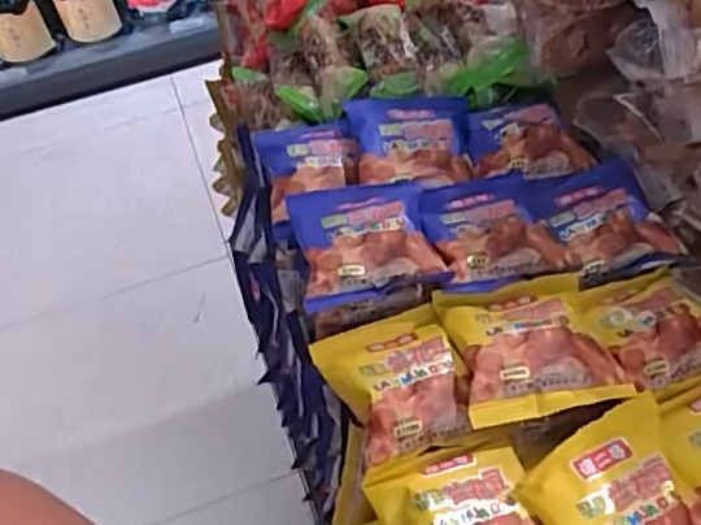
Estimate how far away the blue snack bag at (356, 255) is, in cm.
44.8
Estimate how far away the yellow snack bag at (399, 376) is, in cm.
40.4
